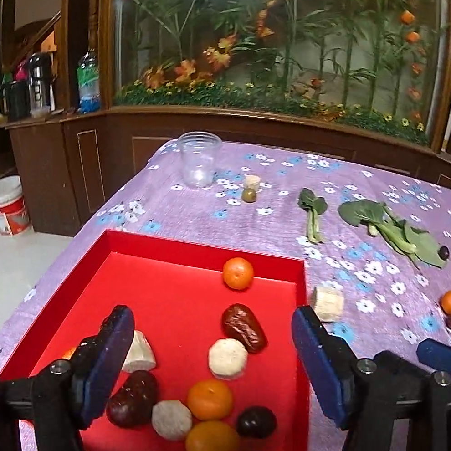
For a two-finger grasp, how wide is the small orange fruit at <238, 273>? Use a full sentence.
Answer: To grasp the small orange fruit at <238, 273>, the gripper must open about 3.2 centimetres.
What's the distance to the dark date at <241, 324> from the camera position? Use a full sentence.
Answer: The camera sees the dark date at <241, 324> at a depth of 22.8 centimetres.
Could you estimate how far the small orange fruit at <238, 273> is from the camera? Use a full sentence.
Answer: The distance from the camera to the small orange fruit at <238, 273> is 28.2 centimetres.
